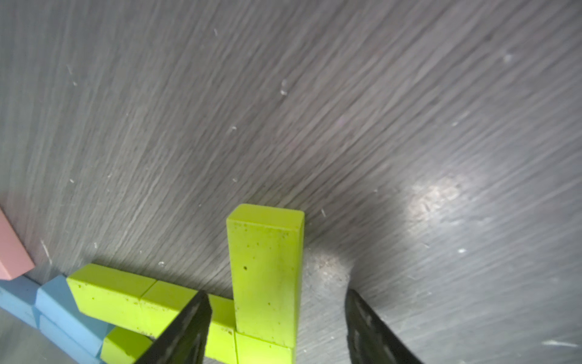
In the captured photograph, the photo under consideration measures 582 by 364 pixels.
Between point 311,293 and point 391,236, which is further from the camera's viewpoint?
point 311,293

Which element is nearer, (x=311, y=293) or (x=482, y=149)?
(x=482, y=149)

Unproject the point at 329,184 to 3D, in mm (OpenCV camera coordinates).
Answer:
(19, 0, 79)

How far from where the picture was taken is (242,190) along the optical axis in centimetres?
9.1

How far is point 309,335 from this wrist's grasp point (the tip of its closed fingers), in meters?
0.033

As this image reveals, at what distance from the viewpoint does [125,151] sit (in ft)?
0.338

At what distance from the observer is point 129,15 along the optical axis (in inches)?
3.13

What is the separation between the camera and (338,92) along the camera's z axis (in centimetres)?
6.8

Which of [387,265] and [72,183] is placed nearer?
[387,265]

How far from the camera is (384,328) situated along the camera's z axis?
6.9cm

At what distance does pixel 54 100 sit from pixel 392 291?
18.6cm

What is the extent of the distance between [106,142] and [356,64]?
0.397 ft

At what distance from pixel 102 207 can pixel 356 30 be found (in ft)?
0.509

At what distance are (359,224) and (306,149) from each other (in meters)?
0.035

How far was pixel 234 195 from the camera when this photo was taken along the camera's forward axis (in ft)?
0.305

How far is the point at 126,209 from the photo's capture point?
0.117 m

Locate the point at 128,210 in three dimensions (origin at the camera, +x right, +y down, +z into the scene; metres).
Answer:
(-0.088, 0.015, 0.117)

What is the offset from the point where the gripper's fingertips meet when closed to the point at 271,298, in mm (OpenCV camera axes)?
(-5, -5, -8)

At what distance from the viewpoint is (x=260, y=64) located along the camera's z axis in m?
0.072

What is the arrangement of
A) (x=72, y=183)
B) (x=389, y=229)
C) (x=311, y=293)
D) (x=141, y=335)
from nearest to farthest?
(x=389, y=229) → (x=311, y=293) → (x=72, y=183) → (x=141, y=335)

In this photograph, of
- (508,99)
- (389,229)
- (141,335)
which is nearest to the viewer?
(508,99)

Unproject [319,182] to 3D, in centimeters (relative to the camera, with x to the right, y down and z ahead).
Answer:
(1.5, 0.0, 8.0)

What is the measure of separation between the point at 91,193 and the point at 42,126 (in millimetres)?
41

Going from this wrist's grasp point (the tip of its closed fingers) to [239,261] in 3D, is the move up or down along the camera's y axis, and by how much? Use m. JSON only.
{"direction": "up", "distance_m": 0.021}

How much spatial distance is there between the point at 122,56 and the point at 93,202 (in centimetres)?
8.5

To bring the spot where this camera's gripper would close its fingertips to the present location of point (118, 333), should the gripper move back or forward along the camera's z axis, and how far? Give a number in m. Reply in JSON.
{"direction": "forward", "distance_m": 0.055}

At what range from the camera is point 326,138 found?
2.91 inches
